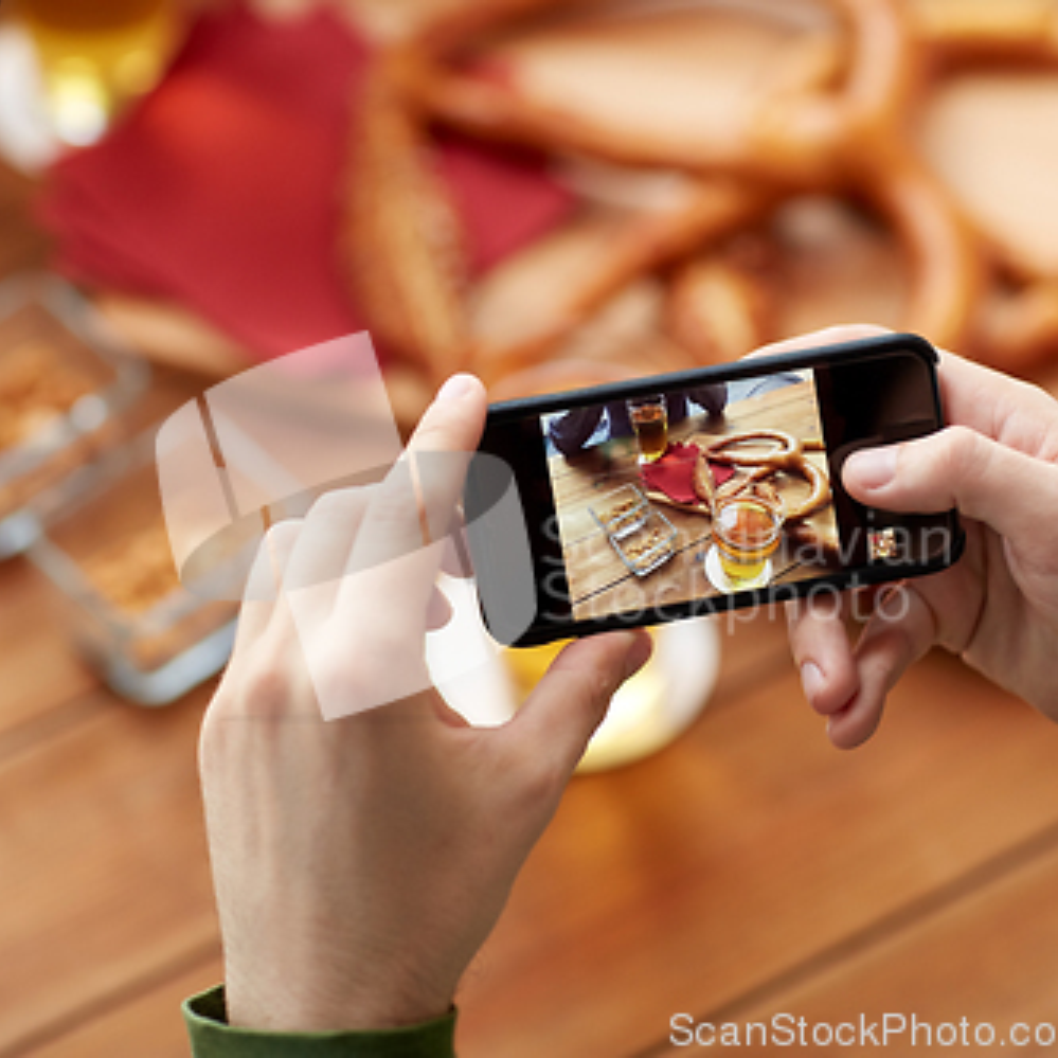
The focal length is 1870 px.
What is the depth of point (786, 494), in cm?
48.1
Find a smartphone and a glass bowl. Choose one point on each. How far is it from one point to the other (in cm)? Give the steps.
Smartphone: at (700, 494), depth ≈ 47.6 cm
Glass bowl: at (4, 411), depth ≈ 65.3 cm
Offset in the image plane ≈ 23.1 cm
Depth offset = 65.3 − 47.6 = 17.7 cm
Straight-line distance = √(offset in the image plane² + depth offset²) = √(23.1² + 17.7²) = 29.1 cm
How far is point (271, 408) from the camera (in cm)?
65.0
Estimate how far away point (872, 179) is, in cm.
65.9
